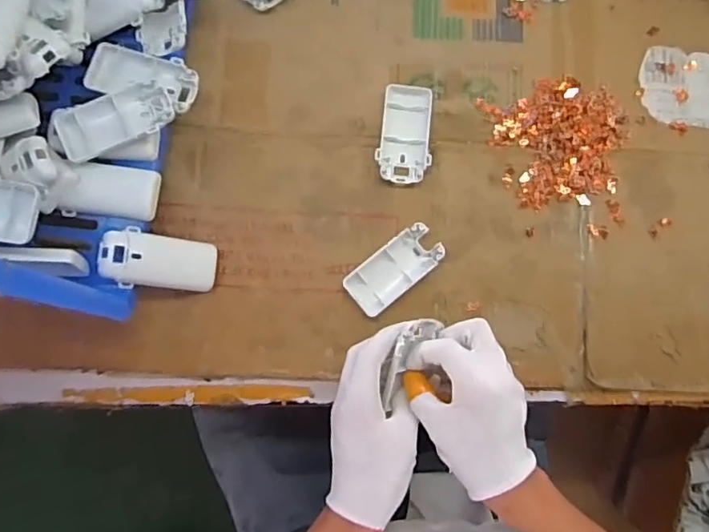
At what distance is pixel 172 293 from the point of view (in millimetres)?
518

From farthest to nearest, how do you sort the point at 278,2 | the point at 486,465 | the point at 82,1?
the point at 278,2 → the point at 82,1 → the point at 486,465

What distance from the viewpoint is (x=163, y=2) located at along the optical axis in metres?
0.504

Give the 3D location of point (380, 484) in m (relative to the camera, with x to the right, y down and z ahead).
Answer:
(0.020, 0.161, 0.405)

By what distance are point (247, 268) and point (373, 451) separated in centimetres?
21.3

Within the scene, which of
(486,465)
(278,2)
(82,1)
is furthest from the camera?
(278,2)

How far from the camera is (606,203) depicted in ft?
1.684

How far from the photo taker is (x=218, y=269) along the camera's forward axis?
52.4cm

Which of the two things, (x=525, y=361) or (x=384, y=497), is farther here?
(x=525, y=361)

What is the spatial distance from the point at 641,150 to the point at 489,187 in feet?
0.507

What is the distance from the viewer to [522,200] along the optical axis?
20.47 inches

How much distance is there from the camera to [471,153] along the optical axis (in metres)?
0.529

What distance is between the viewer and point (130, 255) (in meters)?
0.478

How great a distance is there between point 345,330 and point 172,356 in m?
0.159

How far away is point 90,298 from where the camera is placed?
423 mm

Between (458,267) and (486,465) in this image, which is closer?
(486,465)

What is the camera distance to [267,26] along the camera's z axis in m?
0.555

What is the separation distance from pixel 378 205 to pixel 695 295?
1.033 feet

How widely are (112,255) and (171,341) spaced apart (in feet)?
0.310

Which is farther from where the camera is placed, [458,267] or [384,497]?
[458,267]

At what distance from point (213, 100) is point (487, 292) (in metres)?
0.324

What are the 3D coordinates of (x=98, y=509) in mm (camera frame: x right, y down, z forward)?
(-494, 474, 1109)

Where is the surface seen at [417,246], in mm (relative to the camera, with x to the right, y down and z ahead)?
(60, -18, 514)
